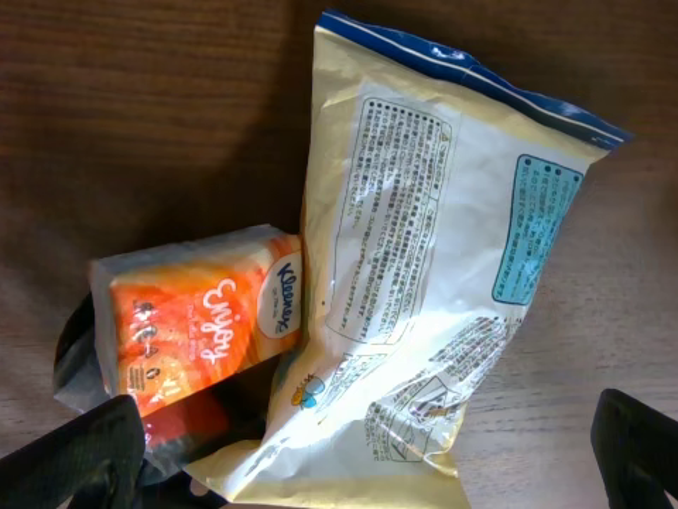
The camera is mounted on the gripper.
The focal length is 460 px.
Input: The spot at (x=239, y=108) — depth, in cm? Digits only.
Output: 18.4
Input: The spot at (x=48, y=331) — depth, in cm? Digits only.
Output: 20.9
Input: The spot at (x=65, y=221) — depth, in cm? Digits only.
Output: 19.2
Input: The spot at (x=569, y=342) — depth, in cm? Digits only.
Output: 25.1
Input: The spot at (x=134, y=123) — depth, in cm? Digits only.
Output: 18.2
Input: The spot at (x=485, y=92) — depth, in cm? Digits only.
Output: 17.8
